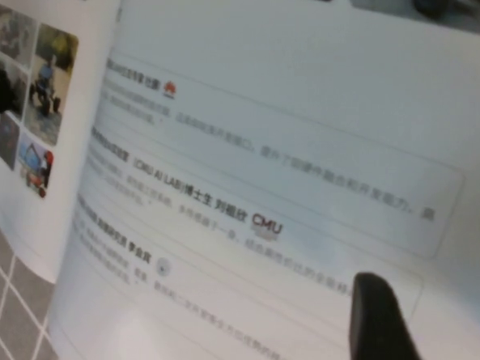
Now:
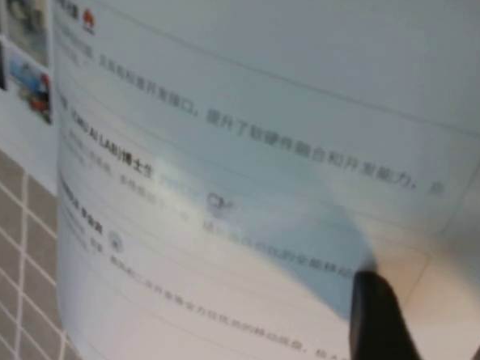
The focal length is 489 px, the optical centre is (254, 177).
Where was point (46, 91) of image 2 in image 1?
[46, 167]
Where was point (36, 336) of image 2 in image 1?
out of view
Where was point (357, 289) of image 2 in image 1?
on the gripper
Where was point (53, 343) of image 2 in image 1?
out of view
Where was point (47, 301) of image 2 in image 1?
out of view
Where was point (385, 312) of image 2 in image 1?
on the gripper
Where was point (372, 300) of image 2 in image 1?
on the gripper
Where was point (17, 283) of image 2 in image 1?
out of view
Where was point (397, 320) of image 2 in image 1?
on the gripper
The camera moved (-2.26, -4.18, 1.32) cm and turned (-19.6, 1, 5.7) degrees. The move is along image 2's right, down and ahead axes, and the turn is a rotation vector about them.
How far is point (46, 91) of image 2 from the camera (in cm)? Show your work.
Same point in image 1: (46, 167)
Lens distortion: small
Corrected for the turn = (46, 167) rotated by (19.6, -1, -5.7) degrees = (14, 15)
Shift in y = 15 − 91 = -76 px
Pixels from centre = 15 − 177 = -162 px
Depth = (focal length × move down − pixels from centre × move ahead) ÷ shift = (489 × (-4.18) − (-162) × 1.32) ÷ (-76) = (-2044.02 − (-213.84)) ÷ (-76) = -1830.18 ÷ (-76) = 24.1 cm
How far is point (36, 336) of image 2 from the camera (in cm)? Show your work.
Same point in image 1: out of view, so can't triangulate
Estimated depth ≈ 37.6 cm
